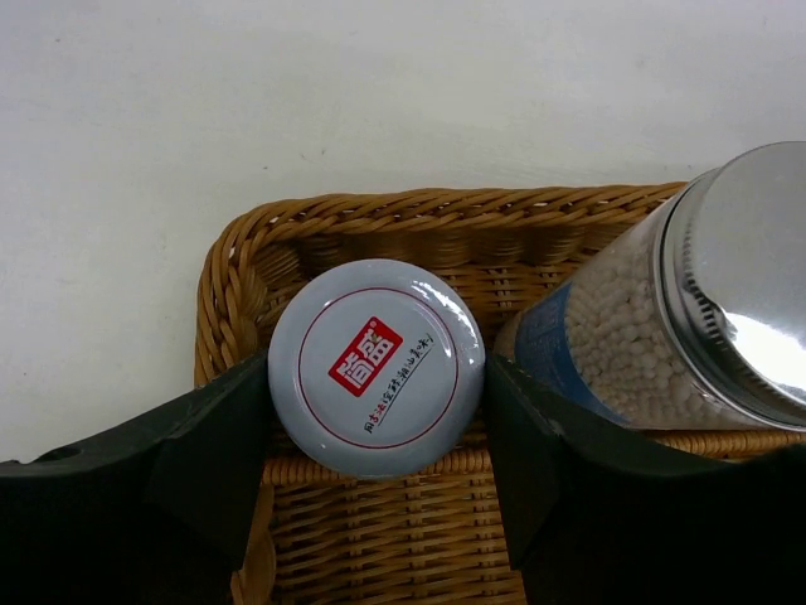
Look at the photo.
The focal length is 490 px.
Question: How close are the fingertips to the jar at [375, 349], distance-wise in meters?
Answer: 0.019m

